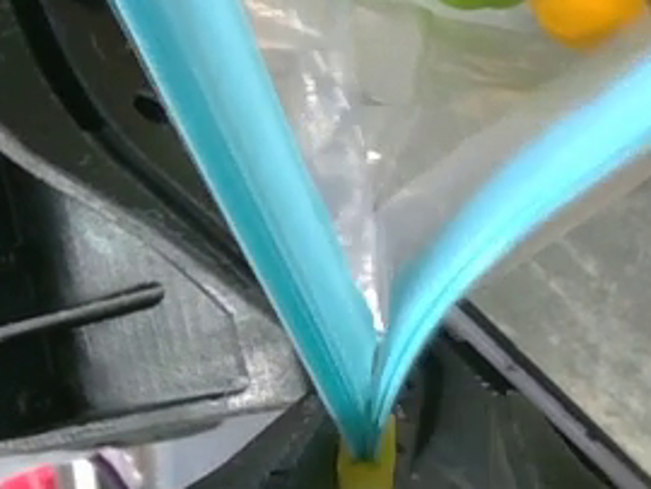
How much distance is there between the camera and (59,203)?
0.187 m

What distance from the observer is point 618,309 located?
30.5 centimetres

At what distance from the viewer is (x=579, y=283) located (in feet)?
1.050

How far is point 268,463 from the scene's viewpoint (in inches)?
4.27

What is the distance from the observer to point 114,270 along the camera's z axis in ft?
0.580

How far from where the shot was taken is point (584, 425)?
33.7cm

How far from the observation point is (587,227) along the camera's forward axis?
312mm

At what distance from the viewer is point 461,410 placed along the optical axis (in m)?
0.402

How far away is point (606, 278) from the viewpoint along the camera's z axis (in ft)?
1.009
